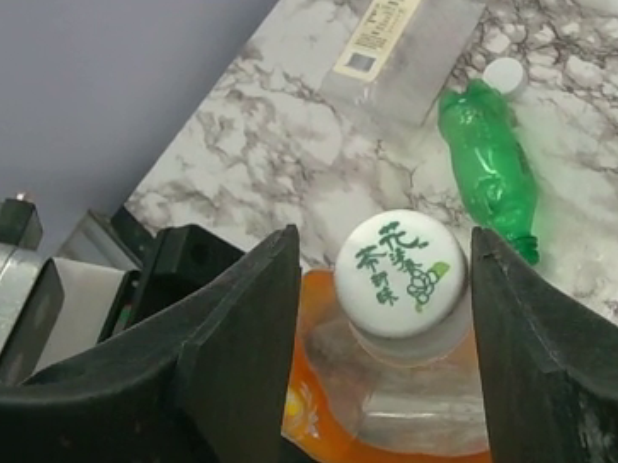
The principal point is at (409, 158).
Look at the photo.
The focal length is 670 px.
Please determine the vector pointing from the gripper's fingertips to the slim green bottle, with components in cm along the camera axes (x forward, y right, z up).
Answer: (36.7, 7.3, 0.0)
